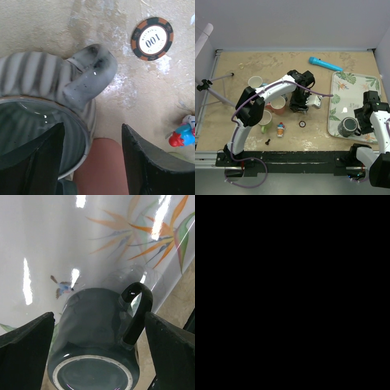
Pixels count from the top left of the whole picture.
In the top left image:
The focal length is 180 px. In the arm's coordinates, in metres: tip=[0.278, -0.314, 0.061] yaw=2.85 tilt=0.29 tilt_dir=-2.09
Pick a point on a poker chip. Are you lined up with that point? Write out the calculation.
Poker chip: pixel (152, 38)
Where the gripper would land: (91, 97)
Error right in the image ≈ 0.057 m
Error up in the image ≈ 0.062 m
Image right, in the arm's axes = (cos(yaw), sin(yaw)) = (cos(2.85), sin(2.85)) = (-0.958, 0.287)
Image up, in the arm's axes = (-sin(yaw), cos(yaw)) = (-0.287, -0.958)
Move = error right * image right + error up * image up = 0.057 * (-0.958, 0.287) + 0.062 * (-0.287, -0.958) = (-0.072, -0.043) m
New position = tip + move = (0.278, -0.314) + (-0.072, -0.043) = (0.206, -0.357) m
Length of the move = sqrt((-0.072)^2 + (-0.043)^2) = 0.084 m
Lined up (within 0.02 m)? 0.084 >= 0.02, so no
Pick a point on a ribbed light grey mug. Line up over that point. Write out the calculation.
Ribbed light grey mug: pixel (28, 81)
Where the gripper would land: (91, 97)
Error right in the image ≈ -0.037 m
Error up in the image ≈ 0.054 m
Image right, in the arm's axes = (cos(yaw), sin(yaw)) = (cos(2.85), sin(2.85)) = (-0.958, 0.287)
Image up, in the arm's axes = (-sin(yaw), cos(yaw)) = (-0.287, -0.958)
Move = error right * image right + error up * image up = -0.037 * (-0.958, 0.287) + 0.054 * (-0.287, -0.958) = (0.020, -0.062) m
New position = tip + move = (0.278, -0.314) + (0.020, -0.062) = (0.298, -0.376) m
Length of the move = sqrt(0.020^2 + (-0.062)^2) = 0.065 m
Already lined up (within 0.02 m)? 0.065 >= 0.02, so no
